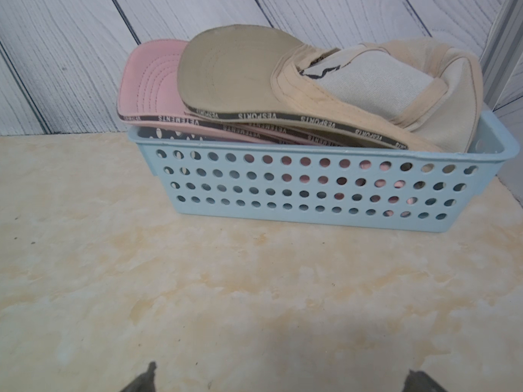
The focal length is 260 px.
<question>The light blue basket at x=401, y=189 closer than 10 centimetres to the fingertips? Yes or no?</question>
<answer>no</answer>
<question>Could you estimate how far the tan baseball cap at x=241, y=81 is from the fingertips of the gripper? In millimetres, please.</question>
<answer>201</answer>
